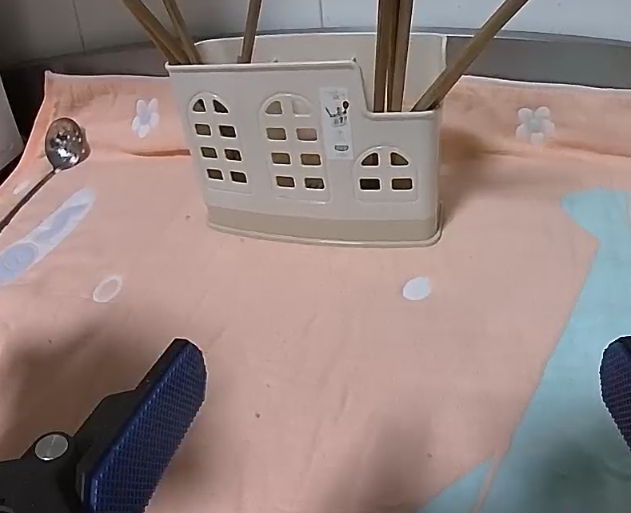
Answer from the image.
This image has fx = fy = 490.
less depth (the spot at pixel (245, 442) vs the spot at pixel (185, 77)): spot at pixel (245, 442)
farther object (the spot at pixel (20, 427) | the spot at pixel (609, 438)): spot at pixel (20, 427)
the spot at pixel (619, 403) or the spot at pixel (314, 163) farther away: spot at pixel (314, 163)
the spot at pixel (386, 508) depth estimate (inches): 8.4
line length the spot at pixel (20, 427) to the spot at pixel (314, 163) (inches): 10.7
